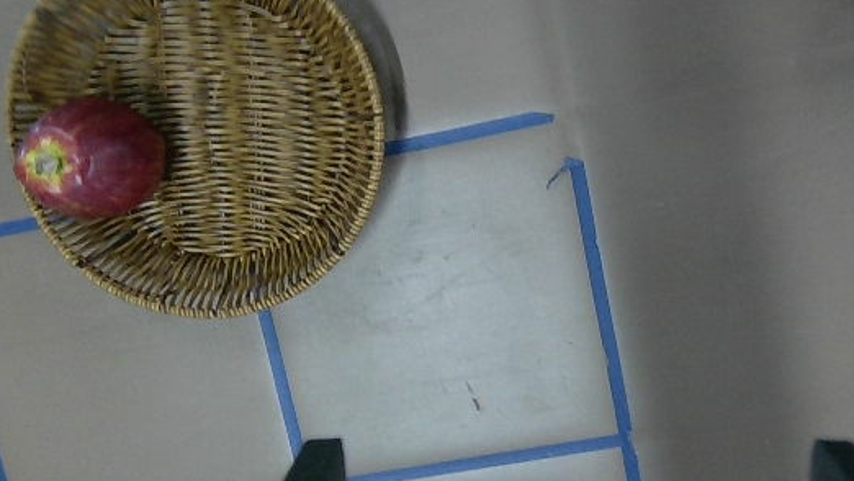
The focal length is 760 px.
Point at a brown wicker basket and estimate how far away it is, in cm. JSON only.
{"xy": [193, 26], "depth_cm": 50.1}
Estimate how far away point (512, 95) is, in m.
0.521
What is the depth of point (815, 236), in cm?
53.8
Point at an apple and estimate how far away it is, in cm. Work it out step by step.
Position in the image: (92, 157)
Edges: (65, 213), (120, 103)
Apparent size = √((120 - 65)² + (213 - 103)²) = 123 px
True size ≈ 7.7 cm
Depth = focal length × true size / apparent size = 760 × 7.7 / 123 = 47.6 cm
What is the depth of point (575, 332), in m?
0.546
